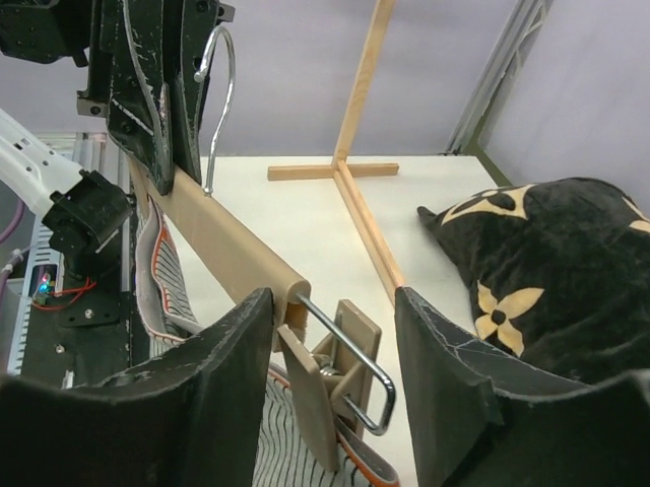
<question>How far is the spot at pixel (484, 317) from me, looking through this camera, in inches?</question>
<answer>I'd estimate 26.0 inches.</answer>
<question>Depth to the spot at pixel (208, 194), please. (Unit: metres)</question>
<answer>About 0.219 metres from the camera.</answer>
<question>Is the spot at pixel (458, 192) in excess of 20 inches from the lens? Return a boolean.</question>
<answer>true</answer>
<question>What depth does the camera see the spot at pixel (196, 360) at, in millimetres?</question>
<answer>85 millimetres or so.</answer>
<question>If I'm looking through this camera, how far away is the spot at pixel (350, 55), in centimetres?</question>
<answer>Roughly 82.2 centimetres from the viewpoint.</answer>
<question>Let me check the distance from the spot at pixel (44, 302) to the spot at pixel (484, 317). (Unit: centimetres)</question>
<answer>Roughly 60.8 centimetres.</answer>
